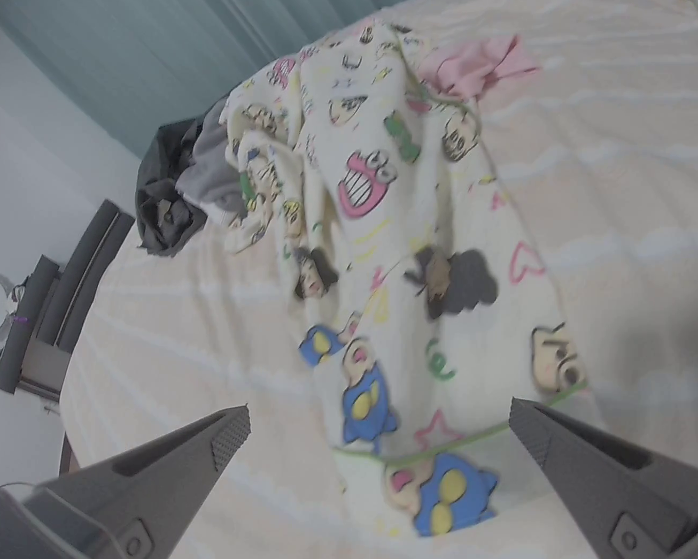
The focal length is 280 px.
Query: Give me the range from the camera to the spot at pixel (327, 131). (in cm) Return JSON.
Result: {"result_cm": 21.9}
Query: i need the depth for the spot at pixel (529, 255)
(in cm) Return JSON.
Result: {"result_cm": 12.7}
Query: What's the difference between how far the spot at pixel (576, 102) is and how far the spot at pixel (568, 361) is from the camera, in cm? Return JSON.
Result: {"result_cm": 6.3}
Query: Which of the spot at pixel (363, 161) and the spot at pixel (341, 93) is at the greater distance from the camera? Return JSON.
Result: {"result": "spot at pixel (341, 93)"}
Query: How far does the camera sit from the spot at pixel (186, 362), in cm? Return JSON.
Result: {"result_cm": 27.0}
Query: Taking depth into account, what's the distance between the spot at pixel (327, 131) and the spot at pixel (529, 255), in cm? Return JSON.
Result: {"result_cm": 18.5}
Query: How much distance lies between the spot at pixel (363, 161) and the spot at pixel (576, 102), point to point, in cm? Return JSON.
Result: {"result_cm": 19.5}
